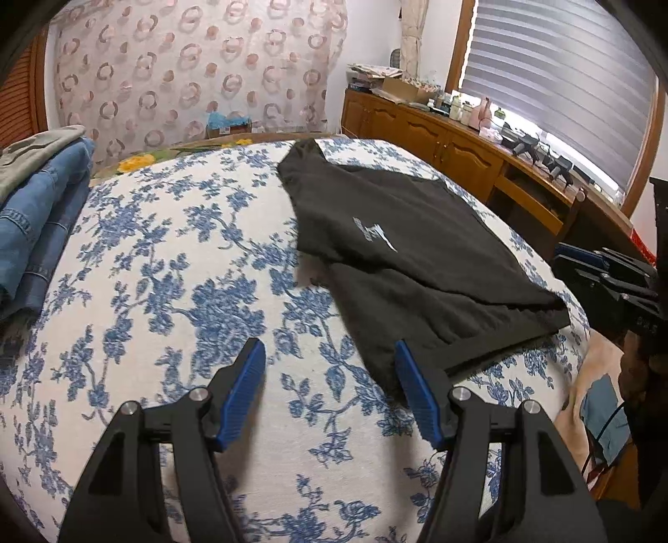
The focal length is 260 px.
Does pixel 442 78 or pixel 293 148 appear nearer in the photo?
pixel 293 148

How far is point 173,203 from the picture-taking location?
0.220 meters

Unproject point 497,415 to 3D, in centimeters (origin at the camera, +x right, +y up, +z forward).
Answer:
(5.7, -4.8, 6.5)

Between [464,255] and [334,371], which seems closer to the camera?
[334,371]

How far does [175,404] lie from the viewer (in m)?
0.064

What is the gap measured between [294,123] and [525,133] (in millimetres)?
1707

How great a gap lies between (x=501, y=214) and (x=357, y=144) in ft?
4.160

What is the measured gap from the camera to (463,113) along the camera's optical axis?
1271 millimetres

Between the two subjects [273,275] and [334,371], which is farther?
[273,275]

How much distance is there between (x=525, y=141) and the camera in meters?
0.901

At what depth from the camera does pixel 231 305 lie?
152mm

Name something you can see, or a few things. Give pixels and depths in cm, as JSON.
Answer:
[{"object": "blue-flowered bedspread", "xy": [188, 293], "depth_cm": 15.2}]

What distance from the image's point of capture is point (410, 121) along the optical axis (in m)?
1.371

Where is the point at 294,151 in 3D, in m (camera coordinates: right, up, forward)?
(-0.046, 0.151, 0.281)

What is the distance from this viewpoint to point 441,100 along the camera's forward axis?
1384mm

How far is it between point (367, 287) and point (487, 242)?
6.69 inches

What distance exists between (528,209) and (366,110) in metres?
1.422

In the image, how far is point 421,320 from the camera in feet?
0.490
